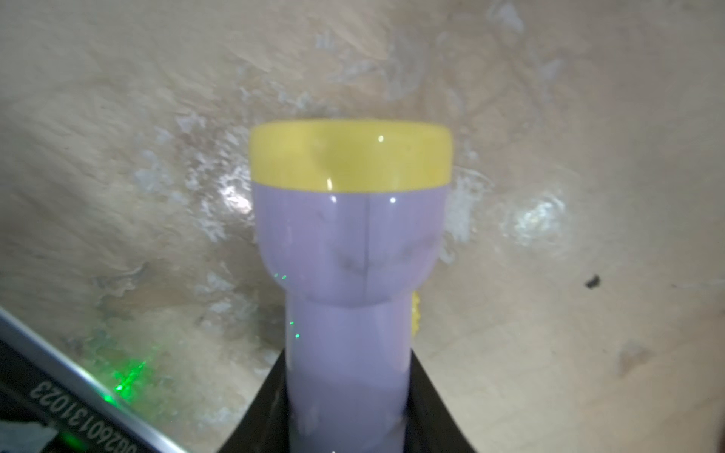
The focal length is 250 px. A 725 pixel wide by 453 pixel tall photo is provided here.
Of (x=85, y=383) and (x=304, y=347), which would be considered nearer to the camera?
(x=304, y=347)

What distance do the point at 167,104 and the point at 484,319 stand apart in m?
0.134

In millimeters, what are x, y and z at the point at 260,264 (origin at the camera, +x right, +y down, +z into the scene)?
(-33, 15, 92)

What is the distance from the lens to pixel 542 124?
8.8 cm

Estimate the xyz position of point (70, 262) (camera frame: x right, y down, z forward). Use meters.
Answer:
(-0.097, 0.014, 0.087)

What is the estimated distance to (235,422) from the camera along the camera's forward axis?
4.18 inches

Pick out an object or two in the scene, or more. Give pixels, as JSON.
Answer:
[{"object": "lavender flashlight", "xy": [348, 235]}]

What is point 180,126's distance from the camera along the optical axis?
80 mm

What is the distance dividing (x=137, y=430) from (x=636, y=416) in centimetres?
22.3

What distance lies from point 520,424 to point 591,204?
98mm

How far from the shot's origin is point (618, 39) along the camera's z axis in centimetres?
8.3

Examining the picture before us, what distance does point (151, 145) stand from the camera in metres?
0.081

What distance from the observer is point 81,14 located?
72 millimetres

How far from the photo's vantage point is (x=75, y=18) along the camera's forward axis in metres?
0.072

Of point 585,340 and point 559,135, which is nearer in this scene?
point 559,135

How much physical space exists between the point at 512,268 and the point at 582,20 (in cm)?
8.1

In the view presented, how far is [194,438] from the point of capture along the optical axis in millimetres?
106

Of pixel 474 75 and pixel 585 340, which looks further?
pixel 585 340
